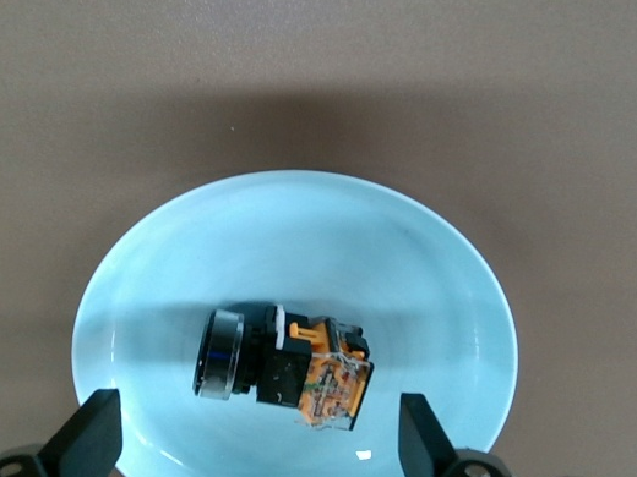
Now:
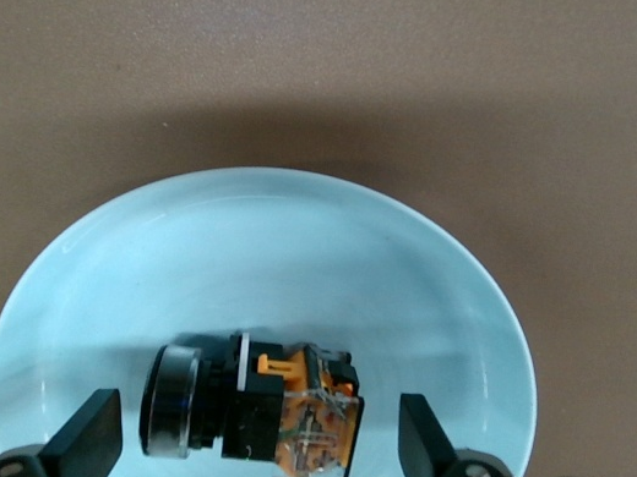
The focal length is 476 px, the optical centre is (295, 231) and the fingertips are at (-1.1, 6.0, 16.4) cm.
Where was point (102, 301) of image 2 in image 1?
[167, 271]
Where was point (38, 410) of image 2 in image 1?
[108, 359]
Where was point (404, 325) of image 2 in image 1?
[412, 302]
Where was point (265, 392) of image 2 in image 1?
[296, 352]
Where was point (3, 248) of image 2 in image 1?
[86, 223]
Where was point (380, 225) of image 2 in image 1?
[396, 218]
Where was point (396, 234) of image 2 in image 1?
[409, 225]
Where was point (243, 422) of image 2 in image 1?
[277, 374]
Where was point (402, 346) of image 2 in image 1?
[409, 319]
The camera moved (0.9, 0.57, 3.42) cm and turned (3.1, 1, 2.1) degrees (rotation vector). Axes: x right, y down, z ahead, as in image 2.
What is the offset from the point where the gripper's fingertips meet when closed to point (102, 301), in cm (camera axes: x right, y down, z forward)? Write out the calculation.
In image 1: (167, 271)
Lens distortion: small
Corrected for the turn = (167, 271) rotated by (-3.1, -1, -2.1) degrees = (159, 302)
Shift in x = 159 - 102 = 57 px
Pixels from centre = 159 - 295 = -136 px
Depth = (focal length * move right - pixels from centre * move ahead) / shift = (476 * 0.9 - (-136) * 3.42) / 57 = (428.4 - (-465.12)) / 57 = 893.52 / 57 = 15.7 cm
Right of the camera = (x - centre x) * depth / focal length = (102 - 295) * 15.7 / 476 = -6.4 cm
Down from the camera = (y - centre y) * depth / focal length = (301 - 231) * 15.7 / 476 = 2.3 cm
Offset = (right, down, depth) - fingertips = (-6.4, 2.3, 15.7) - (-1.1, 6.0, 16.4) = (-5.3, -3.7, -0.7) cm
Would closing now pinch that exact spot? no
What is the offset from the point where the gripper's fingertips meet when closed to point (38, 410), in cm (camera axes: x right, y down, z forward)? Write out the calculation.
In image 1: (108, 359)
Lens distortion: small
Corrected for the turn = (108, 359) rotated by (-3.1, -1, -2.1) degrees = (101, 395)
Shift in x = 101 - 38 = 63 px
Pixels from centre = 101 - 295 = -194 px
Depth = (focal length * move right - pixels from centre * move ahead) / shift = (476 * 0.9 - (-194) * 3.42) / 63 = (428.4 - (-663.48)) / 63 = 1091.88 / 63 = 17.3 cm
Right of the camera: about -9.5 cm
Down from the camera: about 6.6 cm
Offset = (right, down, depth) - fingertips = (-9.5, 6.6, 17.3) - (-1.1, 6.0, 16.4) = (-8.4, 0.6, 0.9) cm
Would closing now pinch that exact spot? no
